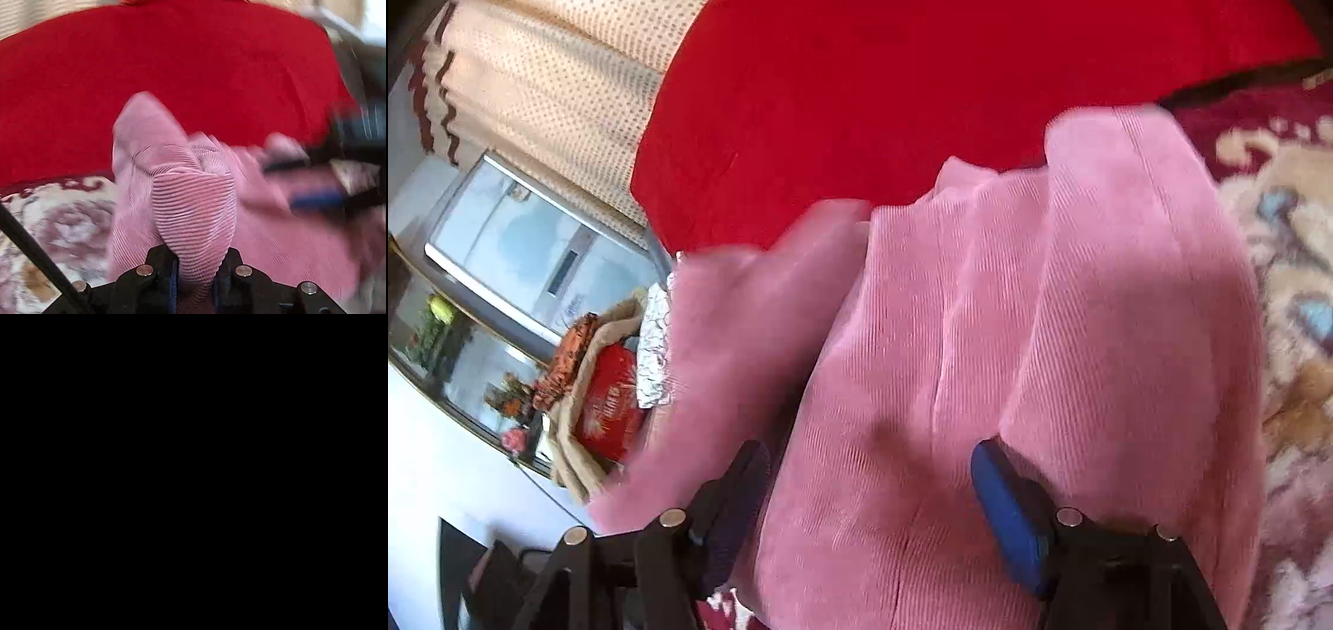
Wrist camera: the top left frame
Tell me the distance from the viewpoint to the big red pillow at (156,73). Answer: Looks like 50 cm.
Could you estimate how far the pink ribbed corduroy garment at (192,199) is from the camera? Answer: About 10 cm.
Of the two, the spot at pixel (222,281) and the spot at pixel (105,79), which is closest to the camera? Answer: The spot at pixel (222,281) is in front.
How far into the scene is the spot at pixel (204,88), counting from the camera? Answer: About 51 cm from the camera.
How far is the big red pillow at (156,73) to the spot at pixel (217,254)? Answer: Around 49 cm, point to point.
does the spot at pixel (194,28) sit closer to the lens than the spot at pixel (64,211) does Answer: No.
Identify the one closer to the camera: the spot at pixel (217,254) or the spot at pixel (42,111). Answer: The spot at pixel (217,254) is nearer.
